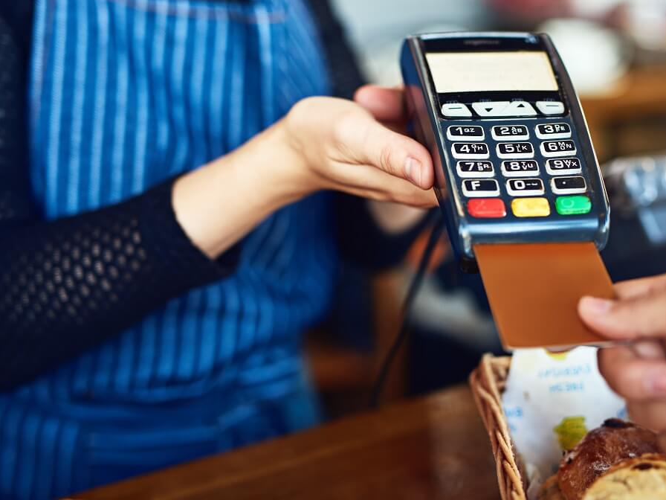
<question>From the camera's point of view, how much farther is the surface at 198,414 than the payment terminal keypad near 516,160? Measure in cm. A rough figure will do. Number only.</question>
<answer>29</answer>
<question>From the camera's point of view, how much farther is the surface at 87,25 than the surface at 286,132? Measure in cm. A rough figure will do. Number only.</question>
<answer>16</answer>
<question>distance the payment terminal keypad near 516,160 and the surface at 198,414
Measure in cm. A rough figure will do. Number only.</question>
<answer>40</answer>
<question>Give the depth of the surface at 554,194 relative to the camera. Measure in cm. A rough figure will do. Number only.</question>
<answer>62</answer>
